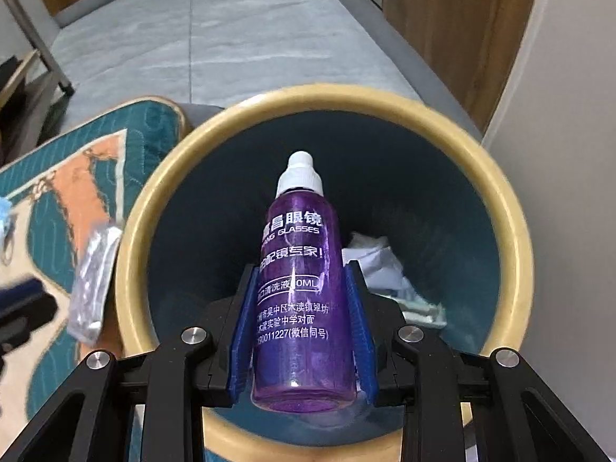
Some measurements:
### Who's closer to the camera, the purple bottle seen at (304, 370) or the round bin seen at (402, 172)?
The purple bottle

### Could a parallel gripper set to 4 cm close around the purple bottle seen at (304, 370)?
Yes

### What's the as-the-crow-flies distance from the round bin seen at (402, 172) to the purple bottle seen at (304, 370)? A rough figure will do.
~0.20 m

